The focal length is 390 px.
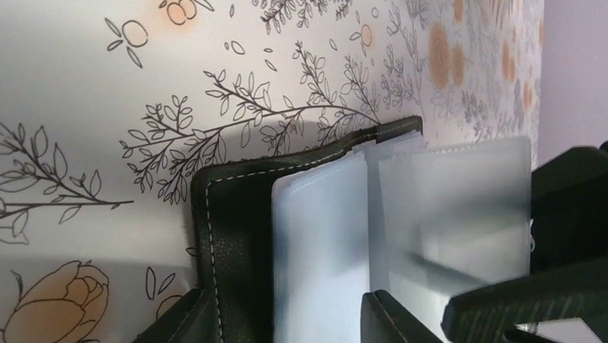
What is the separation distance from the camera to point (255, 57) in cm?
11.1

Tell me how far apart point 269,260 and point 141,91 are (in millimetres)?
58

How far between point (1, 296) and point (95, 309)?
18 mm

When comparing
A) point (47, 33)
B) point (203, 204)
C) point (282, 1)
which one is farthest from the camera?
point (282, 1)

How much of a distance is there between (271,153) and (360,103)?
0.196 feet

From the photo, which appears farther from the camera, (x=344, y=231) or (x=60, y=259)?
(x=344, y=231)

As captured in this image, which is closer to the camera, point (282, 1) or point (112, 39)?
point (112, 39)

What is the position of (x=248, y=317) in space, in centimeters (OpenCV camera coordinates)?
(-1.5, 4.0, 10.5)

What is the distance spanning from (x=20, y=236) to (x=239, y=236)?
4.9 cm

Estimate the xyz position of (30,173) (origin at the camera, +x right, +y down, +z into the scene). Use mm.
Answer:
(-49, 0, 66)

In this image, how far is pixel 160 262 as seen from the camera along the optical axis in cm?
8.8

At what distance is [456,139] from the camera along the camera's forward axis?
276 mm

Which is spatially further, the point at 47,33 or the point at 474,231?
the point at 474,231

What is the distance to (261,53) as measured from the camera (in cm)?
11.3

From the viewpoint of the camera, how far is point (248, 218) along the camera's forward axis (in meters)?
0.104

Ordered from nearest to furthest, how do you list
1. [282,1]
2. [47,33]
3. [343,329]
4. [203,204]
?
[47,33] < [203,204] < [282,1] < [343,329]

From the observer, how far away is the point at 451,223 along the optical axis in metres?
0.141

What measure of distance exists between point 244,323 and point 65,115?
6.8 centimetres

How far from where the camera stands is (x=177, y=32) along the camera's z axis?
3.51 inches

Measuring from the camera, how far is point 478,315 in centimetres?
11.3

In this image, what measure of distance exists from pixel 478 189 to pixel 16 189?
132mm

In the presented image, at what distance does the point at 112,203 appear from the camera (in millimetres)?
78

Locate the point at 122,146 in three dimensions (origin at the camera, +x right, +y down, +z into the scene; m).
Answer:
(-0.039, -0.005, 0.079)
